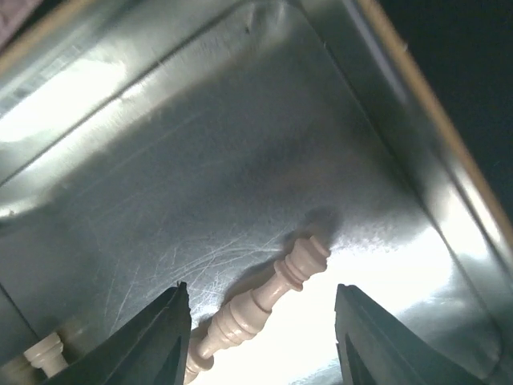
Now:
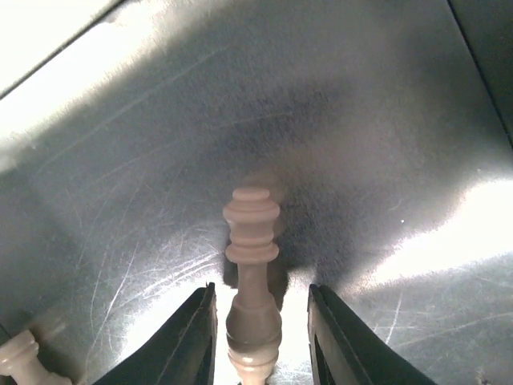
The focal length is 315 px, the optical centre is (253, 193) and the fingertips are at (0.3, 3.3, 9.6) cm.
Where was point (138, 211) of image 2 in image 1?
[142, 231]
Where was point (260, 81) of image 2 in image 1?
[227, 135]
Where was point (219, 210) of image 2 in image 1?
[202, 227]
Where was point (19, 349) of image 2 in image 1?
[48, 347]
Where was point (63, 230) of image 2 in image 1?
[85, 248]
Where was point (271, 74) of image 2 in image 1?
[234, 130]
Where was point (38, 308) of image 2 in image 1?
[63, 313]
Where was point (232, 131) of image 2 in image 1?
[208, 169]
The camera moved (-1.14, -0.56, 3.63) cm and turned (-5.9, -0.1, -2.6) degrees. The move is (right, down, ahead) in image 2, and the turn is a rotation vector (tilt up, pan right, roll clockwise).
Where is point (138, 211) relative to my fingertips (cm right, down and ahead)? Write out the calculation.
In image 1: (142, 231)
Lens distortion: small
With the camera's turn undone = (142, 231) rotated by (5.9, 0.1, 2.6) degrees = (142, 193)
Disparity in y = 193 - 211 = -18 px
Pixels from centre = 193 - 193 = 0 px
Depth = (focal length × move down - pixels from centre × move ahead) / disparity = (315 × (-0.56) - 0 × 3.63) / (-18) = (-176.4 - 0) / (-18) = -176.4 / (-18) = 9.8 cm
Right of the camera = (x - centre x) × depth / focal length = (138 - 253) × 9.8 / 315 = -3.6 cm
Down from the camera = (y - centre y) × depth / focal length = (211 - 193) × 9.8 / 315 = 0.6 cm
From the fingertips = (right, down, depth) - fingertips = (-3.6, 0.6, 9.8) - (0.3, 3.3, 9.6) = (-3.9, -2.7, 0.2) cm
If I closed now, would that point be between the fingertips? no
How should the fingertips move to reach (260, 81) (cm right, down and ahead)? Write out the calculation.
In image 1: (227, 135)
Lens distortion: small
With the camera's turn undone = (227, 135) rotated by (5.9, 0.1, 2.6) degrees = (230, 100)
Disparity in x = 230 - 260 = -30 px
Pixels from centre = 230 - 253 = -23 px
Depth = (focal length × move right - pixels from centre × move ahead) / disparity = (315 × (-1.14) - (-23) × 3.63) / (-30) = (-359.1 - (-83.49)) / (-30) = -275.61 / (-30) = 9.2 cm
Right of the camera = (x - centre x) × depth / focal length = (260 - 253) × 9.2 / 315 = 0.2 cm
Down from the camera = (y - centre y) × depth / focal length = (81 - 193) × 9.2 / 315 = -3.3 cm
From the fingertips = (right, down, depth) - fingertips = (0.2, -3.3, 9.2) - (0.3, 3.3, 9.6) = (-0.1, -6.6, -0.4) cm
If I closed now, would that point be between the fingertips? no
